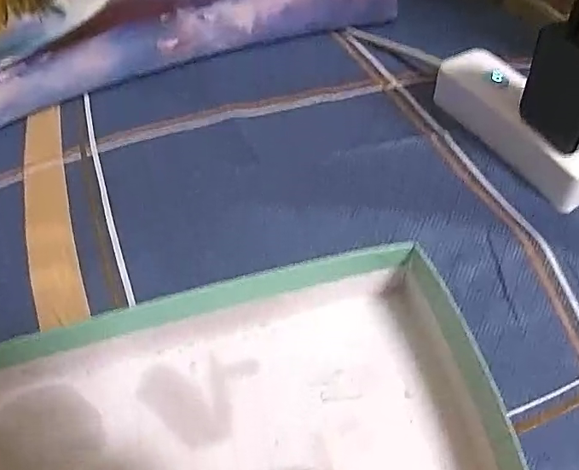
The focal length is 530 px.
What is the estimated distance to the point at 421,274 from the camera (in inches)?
8.36

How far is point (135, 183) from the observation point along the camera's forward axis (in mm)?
277

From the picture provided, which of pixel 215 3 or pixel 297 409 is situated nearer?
pixel 297 409

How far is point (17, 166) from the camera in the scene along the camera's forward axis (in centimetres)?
30.0

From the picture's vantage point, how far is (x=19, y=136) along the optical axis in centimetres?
32.4

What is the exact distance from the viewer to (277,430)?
7.57 inches

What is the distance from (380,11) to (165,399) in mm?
338

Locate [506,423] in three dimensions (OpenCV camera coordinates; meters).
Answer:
(0.079, 0.060, 0.166)

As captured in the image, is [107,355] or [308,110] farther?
[308,110]

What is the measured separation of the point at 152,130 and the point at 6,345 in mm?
167

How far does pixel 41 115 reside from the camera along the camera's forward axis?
0.339 m

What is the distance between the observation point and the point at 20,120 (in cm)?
33.9

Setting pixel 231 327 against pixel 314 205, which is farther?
pixel 314 205

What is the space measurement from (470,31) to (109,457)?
1.358 feet

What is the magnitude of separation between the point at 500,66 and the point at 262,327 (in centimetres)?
23.5

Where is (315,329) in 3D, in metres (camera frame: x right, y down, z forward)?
(0.012, 0.040, 0.221)

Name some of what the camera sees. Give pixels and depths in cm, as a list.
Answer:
- charger (535,124): 27.1 cm

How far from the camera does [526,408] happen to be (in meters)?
0.199
